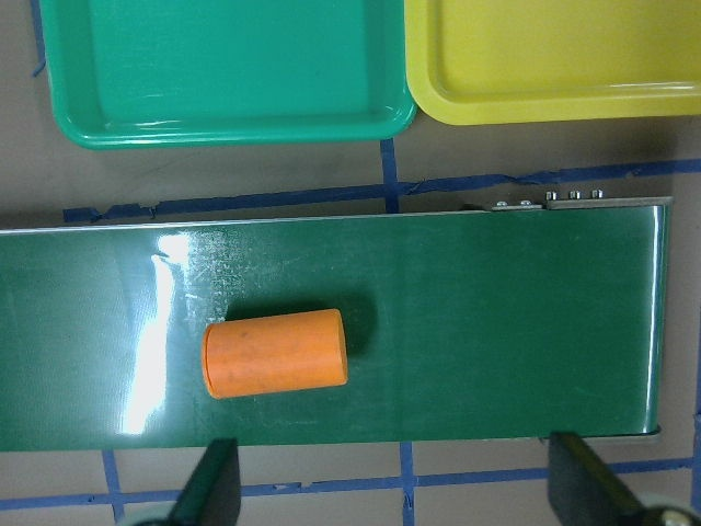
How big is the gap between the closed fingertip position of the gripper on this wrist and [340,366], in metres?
0.143

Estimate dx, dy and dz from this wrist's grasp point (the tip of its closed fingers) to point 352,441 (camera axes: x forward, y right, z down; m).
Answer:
(0.180, -0.012, 0.061)

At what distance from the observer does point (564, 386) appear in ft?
1.083

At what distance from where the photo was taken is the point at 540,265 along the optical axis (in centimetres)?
31.7

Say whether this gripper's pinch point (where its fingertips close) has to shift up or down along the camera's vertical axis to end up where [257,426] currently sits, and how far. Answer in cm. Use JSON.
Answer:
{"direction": "down", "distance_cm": 5.2}

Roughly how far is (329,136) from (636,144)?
0.224m

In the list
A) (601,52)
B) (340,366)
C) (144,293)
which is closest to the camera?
(340,366)

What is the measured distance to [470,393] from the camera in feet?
1.090

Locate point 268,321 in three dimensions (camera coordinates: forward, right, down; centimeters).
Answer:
(31.4, -5.2, 3.6)

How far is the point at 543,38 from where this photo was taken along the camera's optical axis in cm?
35.5

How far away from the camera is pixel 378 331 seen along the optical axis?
1.073 feet

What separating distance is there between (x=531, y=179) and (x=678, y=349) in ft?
0.591

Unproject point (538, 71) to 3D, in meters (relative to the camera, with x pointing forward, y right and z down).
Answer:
(0.360, 0.131, -0.135)

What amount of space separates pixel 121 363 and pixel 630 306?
1.079 ft

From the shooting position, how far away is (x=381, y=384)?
33.3 cm

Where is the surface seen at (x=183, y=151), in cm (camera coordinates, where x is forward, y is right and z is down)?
(37.7, -12.5, -8.2)

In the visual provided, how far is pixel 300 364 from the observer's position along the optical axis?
302 millimetres

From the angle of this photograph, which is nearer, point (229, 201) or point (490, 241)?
point (490, 241)

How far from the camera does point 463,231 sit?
31.4 cm

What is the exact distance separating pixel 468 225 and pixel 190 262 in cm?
17.5

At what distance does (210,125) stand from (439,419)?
256mm

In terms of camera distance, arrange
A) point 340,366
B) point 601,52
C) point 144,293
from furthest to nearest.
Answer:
point 601,52, point 144,293, point 340,366

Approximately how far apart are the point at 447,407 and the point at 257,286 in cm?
14.6

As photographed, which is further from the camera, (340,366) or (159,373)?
(159,373)

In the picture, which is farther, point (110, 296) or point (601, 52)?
point (601, 52)

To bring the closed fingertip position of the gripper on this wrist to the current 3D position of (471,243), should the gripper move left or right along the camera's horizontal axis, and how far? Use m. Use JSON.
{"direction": "right", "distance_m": 0.062}

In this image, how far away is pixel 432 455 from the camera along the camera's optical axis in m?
0.416
